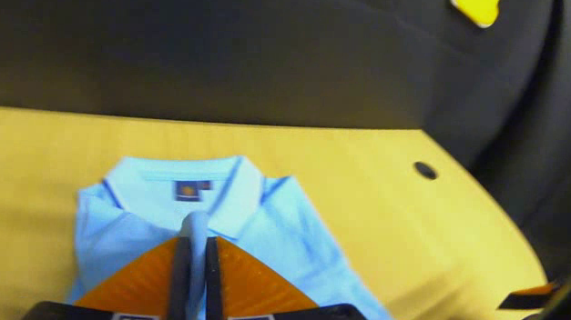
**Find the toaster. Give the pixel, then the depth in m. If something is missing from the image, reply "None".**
None

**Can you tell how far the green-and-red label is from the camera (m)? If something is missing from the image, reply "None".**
None

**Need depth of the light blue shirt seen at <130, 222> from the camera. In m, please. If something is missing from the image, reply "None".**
0.229 m

